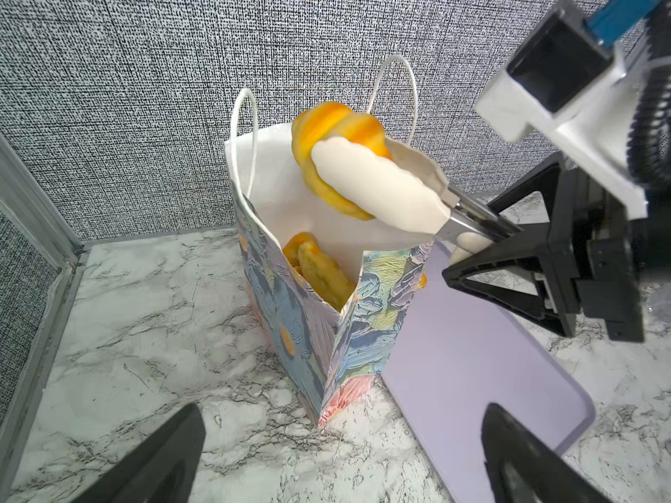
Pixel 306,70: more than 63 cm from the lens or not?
No.
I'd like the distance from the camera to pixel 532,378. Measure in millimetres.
429 mm.
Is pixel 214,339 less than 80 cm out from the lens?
Yes.
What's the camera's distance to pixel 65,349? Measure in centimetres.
40.1 cm.
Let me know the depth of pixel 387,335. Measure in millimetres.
298 mm.
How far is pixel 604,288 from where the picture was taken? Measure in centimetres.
13.4 cm.
